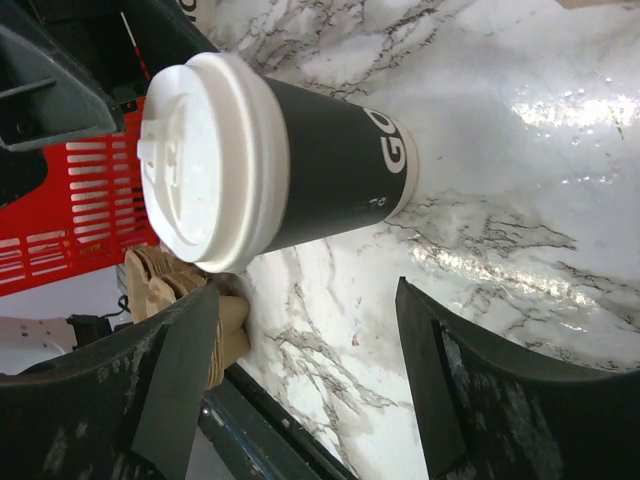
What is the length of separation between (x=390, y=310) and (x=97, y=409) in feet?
0.628

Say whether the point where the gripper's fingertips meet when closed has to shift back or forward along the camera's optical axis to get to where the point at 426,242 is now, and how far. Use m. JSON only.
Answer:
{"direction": "forward", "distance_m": 0.066}

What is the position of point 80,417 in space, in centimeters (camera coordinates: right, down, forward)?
(-4.0, 2.9, 6.5)

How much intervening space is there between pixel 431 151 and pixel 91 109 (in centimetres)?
15.6

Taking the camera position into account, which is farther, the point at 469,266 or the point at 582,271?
the point at 469,266

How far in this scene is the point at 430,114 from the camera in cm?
20.3

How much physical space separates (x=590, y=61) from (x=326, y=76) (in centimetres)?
15.5

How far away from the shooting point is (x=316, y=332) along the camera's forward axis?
1.006 feet

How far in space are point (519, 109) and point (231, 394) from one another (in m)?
0.415

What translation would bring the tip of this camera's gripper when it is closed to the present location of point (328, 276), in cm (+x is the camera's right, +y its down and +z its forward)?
(1.0, 0.5, 13.7)

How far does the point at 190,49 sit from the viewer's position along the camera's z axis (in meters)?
0.189

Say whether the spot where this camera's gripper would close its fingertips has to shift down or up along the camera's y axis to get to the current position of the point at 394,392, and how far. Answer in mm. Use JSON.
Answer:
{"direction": "down", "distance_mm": 76}

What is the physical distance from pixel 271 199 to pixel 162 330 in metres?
0.059

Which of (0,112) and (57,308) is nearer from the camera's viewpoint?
(0,112)

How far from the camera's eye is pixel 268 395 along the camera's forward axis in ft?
1.262

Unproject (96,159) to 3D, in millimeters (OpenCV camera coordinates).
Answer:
(-277, -101, 476)

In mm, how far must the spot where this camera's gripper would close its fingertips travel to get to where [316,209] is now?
35

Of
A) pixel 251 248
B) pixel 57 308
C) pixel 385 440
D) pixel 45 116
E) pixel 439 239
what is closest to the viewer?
pixel 251 248

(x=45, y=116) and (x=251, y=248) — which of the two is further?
(x=45, y=116)

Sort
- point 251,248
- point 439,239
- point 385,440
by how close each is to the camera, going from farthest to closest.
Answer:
1. point 385,440
2. point 439,239
3. point 251,248

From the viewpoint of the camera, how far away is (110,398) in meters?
0.074

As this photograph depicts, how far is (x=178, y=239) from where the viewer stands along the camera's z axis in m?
0.164

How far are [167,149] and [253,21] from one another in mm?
207

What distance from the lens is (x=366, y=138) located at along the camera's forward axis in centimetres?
17.8

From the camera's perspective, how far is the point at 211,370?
0.347m

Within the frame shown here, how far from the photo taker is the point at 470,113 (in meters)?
0.186

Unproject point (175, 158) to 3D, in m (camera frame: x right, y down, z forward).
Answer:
(-0.060, -0.034, 0.160)
